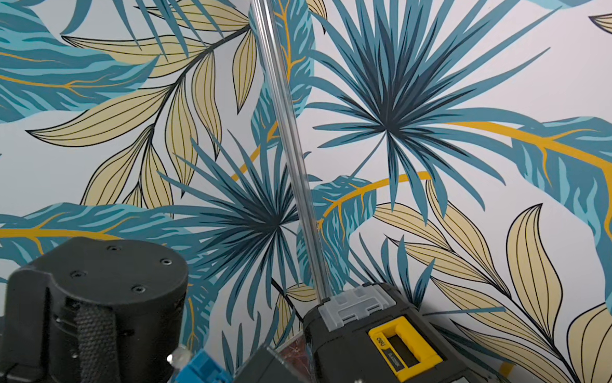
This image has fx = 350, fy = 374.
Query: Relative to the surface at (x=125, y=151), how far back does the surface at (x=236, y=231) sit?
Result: 0.147m
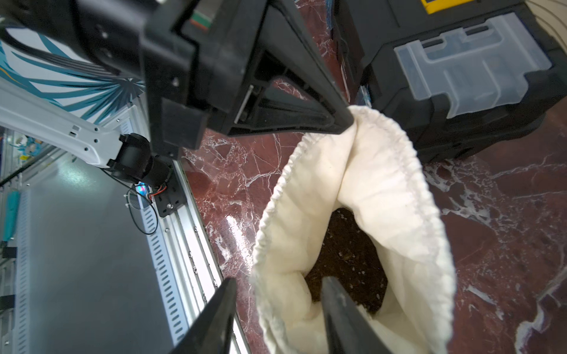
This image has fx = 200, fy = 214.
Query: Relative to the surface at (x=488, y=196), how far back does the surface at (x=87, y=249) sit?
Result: 0.169m
